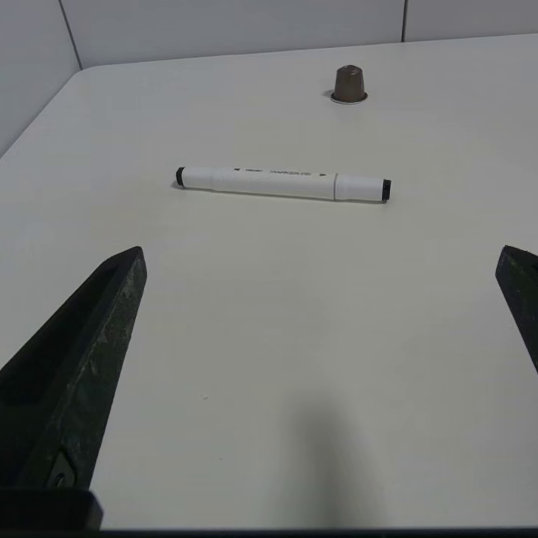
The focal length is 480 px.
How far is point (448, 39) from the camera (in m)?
0.615
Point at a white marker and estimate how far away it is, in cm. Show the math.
Position in the image: (282, 184)
Endpoints: (176, 176), (390, 191)
Span in the image = √((390 - 176)² + (191 - 176)²) = 215 px
Actual span ≈ 17.2 cm
Depth = focal length · actual span / span in the image = 480 · 17.2 / 215 = 38.4 cm
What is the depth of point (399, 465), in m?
0.220
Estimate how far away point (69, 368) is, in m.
0.087
